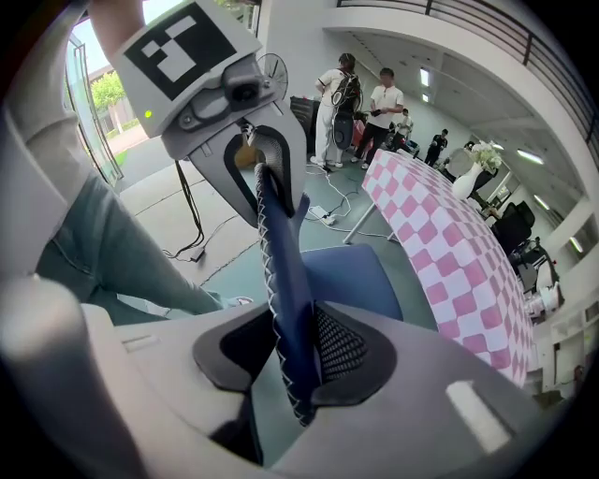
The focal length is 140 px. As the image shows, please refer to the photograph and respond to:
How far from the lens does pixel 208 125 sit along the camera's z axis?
0.265 ft

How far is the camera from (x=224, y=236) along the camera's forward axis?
40.53 inches

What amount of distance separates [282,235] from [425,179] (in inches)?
28.99

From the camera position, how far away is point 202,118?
0.245ft

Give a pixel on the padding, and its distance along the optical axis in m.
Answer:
[291, 351], 0.075 m

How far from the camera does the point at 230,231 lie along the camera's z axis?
3.500 ft

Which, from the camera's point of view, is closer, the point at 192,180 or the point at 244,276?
the point at 244,276

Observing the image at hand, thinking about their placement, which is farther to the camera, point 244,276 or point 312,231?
point 312,231

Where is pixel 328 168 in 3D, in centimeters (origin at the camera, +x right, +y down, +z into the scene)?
(45.8, -98.1, 197.3)

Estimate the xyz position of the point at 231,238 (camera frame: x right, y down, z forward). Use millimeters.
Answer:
(-513, 28, 1029)

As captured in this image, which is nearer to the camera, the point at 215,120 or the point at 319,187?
the point at 215,120

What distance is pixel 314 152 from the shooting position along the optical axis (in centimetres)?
224.8

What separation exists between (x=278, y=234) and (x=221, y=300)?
79.5 centimetres

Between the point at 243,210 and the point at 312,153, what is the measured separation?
2527mm

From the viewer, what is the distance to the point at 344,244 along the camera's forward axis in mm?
1157

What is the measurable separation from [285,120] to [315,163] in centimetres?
217.5

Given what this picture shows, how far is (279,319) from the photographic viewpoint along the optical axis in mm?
87

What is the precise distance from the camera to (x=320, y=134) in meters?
1.699
